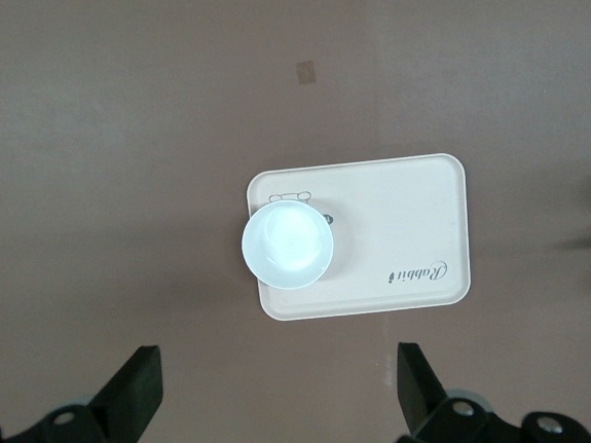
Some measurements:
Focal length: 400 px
Advance the TCP 20 cm along its approach direction: would it remain short of the white bowl @ [288, 236]? Write 1 for yes and 0 for no.
1
Does the extended centerline of the gripper come within 4 cm of the white bowl @ [288, 236]? Write 1 for yes and 0 for no.
1
